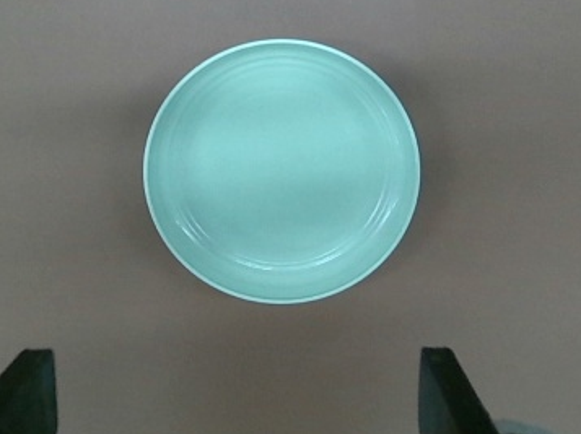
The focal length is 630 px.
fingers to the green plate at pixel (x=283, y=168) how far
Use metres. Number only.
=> 0.309
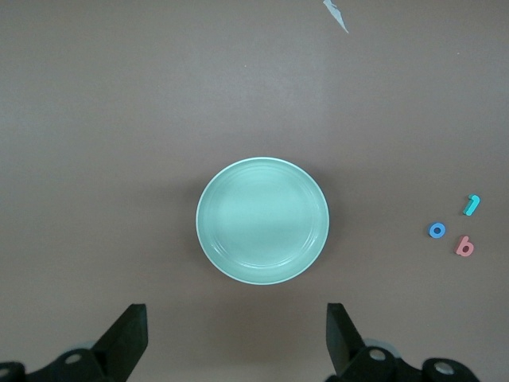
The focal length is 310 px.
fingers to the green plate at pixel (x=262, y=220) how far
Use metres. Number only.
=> 0.316
